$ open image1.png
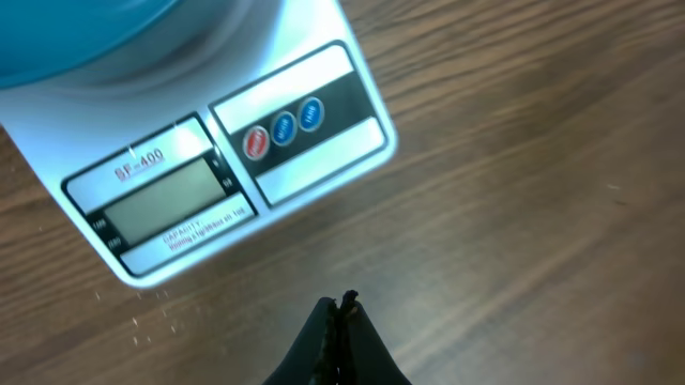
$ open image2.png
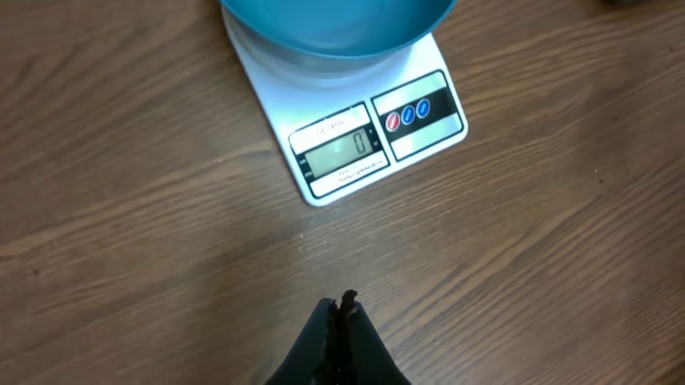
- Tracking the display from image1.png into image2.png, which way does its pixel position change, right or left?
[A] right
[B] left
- A
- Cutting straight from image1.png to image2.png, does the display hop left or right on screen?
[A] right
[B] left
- A
